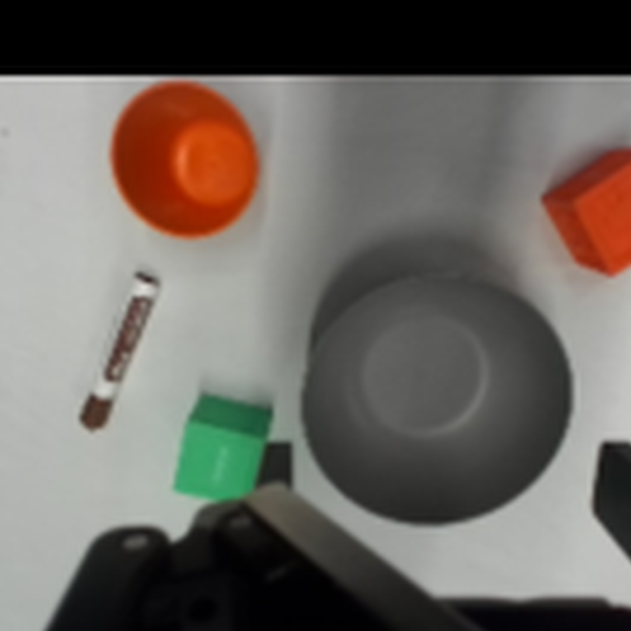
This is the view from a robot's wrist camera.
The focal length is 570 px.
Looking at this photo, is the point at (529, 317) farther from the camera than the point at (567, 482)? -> nope
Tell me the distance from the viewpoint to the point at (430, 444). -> 42.7 centimetres
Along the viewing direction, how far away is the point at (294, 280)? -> 40.9 centimetres
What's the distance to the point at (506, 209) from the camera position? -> 39.5 centimetres
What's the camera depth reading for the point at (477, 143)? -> 38.8 centimetres
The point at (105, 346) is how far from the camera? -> 42.2 centimetres
